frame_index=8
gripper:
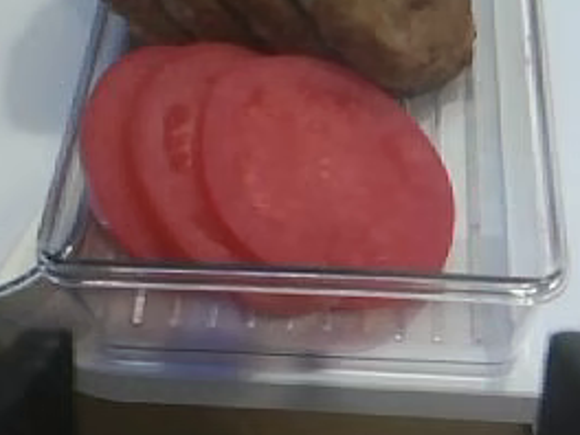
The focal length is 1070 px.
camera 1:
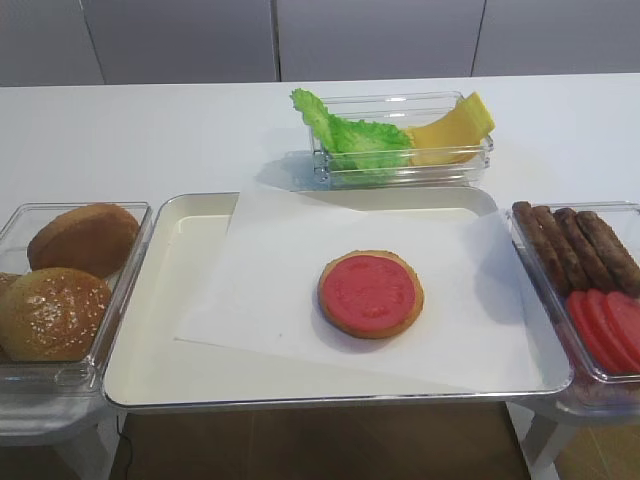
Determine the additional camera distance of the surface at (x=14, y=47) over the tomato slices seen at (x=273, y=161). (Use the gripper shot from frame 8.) Depth difference is 8 cm.
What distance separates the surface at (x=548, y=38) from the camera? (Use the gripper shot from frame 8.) Its depth is about 37 cm.
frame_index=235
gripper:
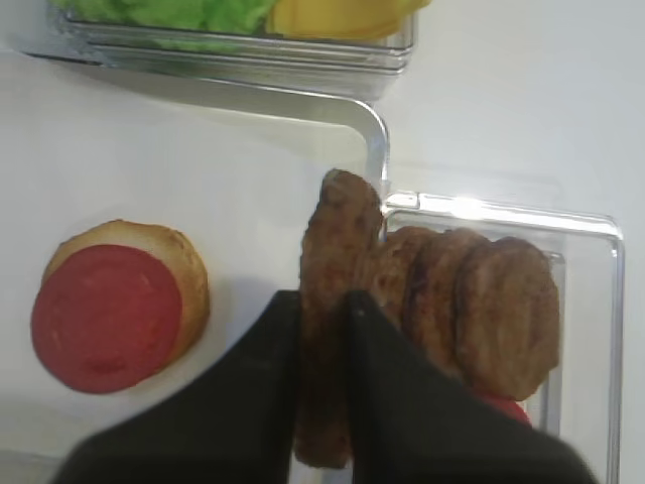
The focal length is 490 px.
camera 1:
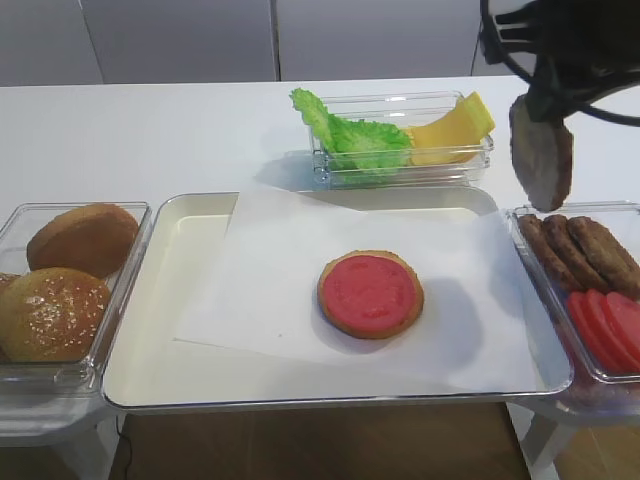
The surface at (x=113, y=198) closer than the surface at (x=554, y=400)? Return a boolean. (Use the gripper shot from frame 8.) false
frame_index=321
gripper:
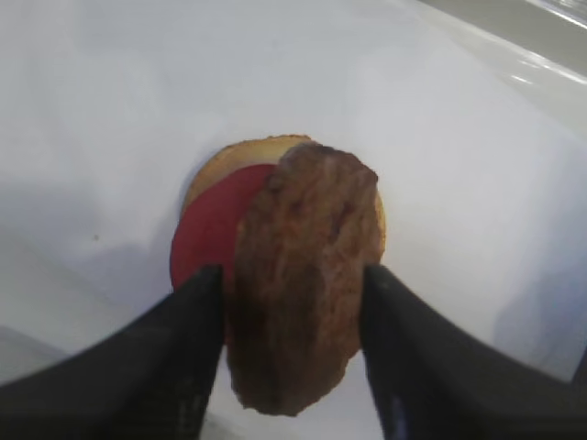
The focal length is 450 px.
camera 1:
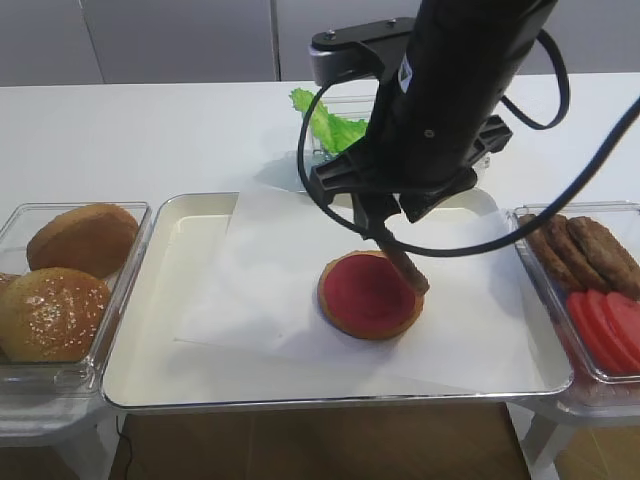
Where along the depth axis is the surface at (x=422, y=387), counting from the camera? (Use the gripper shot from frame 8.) The surface at (x=422, y=387) sits about 30 cm away.
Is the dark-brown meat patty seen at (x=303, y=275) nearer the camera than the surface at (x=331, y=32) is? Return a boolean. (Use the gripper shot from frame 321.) true
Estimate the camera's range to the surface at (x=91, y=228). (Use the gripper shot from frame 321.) Looks like 22 cm.
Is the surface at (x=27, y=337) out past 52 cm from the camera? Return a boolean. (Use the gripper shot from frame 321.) false
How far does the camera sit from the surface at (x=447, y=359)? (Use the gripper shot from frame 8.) Looks like 30 cm.
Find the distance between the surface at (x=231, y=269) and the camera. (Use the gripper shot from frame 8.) The depth is 27 cm.
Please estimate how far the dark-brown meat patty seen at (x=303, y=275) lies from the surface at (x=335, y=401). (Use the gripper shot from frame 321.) I'd say 13 cm.
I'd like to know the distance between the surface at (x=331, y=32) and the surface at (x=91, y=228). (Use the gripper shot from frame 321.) They're about 15 cm apart.
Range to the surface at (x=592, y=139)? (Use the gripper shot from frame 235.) Depth: 33 cm.
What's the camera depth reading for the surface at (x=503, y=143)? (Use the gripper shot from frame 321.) 22 cm or so.
